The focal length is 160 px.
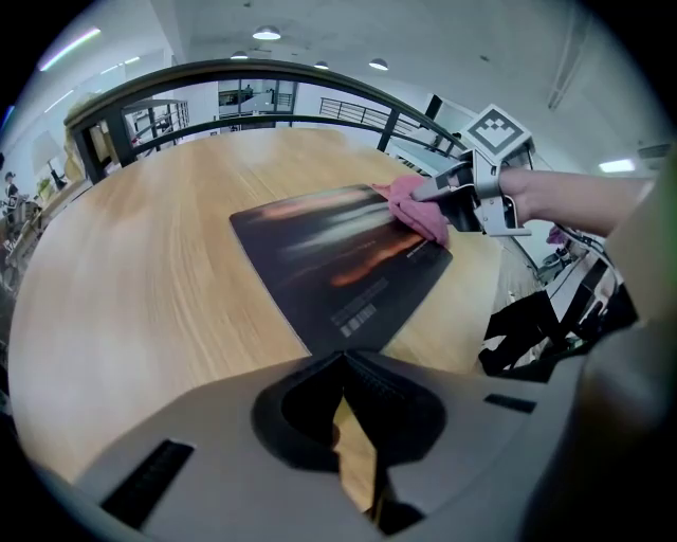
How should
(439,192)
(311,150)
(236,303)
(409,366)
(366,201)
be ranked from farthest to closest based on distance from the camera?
(311,150)
(366,201)
(439,192)
(236,303)
(409,366)

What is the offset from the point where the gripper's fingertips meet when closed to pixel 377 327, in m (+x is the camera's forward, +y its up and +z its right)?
(0.014, 0.008, 0.025)

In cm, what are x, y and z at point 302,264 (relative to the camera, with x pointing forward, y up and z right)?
(14.3, 0.7, -3.1)

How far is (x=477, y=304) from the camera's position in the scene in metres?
0.17

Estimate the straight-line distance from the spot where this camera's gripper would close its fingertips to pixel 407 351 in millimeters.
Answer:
53

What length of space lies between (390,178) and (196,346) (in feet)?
1.43

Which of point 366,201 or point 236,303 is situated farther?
point 366,201

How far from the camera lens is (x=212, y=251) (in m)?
0.13

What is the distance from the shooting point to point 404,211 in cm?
21.2

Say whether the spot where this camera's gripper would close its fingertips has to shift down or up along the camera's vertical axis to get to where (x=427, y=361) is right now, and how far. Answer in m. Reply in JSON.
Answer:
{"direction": "down", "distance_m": 0.023}

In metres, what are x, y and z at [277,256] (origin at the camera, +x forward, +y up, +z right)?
(0.143, 0.014, -0.054)

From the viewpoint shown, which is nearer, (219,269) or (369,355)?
(369,355)

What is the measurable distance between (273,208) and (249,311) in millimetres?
131

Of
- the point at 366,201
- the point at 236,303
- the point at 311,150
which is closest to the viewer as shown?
the point at 236,303

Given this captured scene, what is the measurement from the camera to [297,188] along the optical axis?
0.22 metres

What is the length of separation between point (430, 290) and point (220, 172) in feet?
1.20

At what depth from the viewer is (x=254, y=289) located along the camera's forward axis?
0.12 m

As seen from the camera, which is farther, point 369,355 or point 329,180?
point 329,180

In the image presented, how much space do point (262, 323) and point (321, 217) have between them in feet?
0.45

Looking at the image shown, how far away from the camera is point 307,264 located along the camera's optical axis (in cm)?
14.5

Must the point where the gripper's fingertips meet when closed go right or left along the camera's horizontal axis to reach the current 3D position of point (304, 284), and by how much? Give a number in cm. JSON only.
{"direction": "left", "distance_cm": 3.5}

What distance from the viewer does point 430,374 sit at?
62mm

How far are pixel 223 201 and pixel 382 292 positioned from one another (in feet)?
0.73

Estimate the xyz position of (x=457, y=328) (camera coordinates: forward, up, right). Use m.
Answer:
(0.139, -0.060, 0.128)

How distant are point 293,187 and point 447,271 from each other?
0.25m

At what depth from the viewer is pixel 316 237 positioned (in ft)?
0.55

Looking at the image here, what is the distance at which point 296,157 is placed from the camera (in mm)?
298
